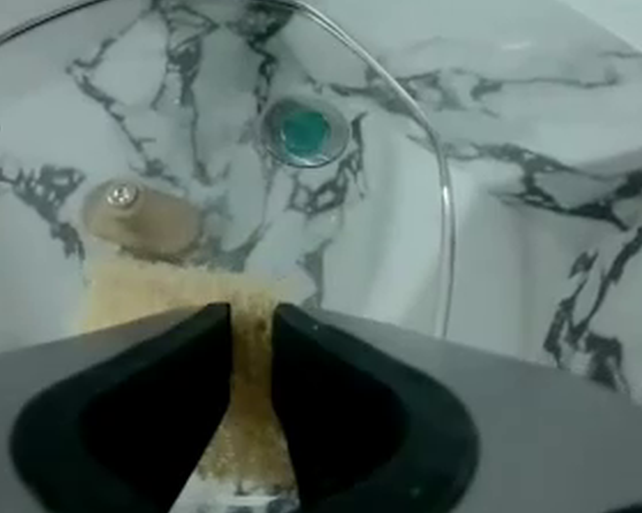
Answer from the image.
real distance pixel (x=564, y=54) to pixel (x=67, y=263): 274 millimeters.
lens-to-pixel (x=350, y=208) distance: 209 millimeters.
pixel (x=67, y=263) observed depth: 176 millimeters.
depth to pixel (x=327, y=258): 200 millimeters.
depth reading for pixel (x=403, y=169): 218 millimeters.
